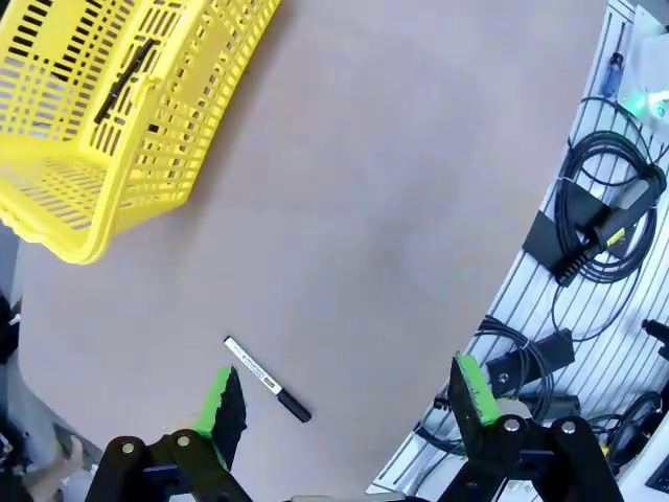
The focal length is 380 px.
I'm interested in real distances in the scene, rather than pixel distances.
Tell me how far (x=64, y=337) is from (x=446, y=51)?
0.634 metres

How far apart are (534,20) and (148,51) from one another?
46.3cm

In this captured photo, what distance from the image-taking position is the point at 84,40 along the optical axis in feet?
1.058

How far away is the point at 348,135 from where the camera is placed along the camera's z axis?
378 mm

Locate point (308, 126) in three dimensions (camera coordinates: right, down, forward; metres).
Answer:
(-0.025, -0.134, 0.380)

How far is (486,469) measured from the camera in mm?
75

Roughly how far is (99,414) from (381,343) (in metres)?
0.443

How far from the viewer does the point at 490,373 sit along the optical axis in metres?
0.529

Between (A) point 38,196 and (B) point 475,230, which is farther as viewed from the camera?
(B) point 475,230

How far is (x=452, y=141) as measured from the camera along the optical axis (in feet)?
1.205

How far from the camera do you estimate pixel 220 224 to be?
0.405 metres

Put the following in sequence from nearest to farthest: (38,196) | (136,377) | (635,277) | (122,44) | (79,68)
(38,196), (79,68), (122,44), (136,377), (635,277)

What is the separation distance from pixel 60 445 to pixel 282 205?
2405 millimetres

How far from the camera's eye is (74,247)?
0.746 ft

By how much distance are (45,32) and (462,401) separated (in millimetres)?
479

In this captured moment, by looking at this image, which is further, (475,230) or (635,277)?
(635,277)

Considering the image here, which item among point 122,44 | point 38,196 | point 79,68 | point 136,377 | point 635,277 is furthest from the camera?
point 635,277

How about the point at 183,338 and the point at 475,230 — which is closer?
the point at 475,230

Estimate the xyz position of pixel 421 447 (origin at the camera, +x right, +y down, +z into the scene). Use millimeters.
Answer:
(148, 322, 562)

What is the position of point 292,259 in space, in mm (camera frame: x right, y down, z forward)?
(-43, 6, 401)

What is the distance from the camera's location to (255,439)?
1.440 ft

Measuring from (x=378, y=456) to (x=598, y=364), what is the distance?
42.0 cm

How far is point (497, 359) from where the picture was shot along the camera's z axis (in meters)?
0.535
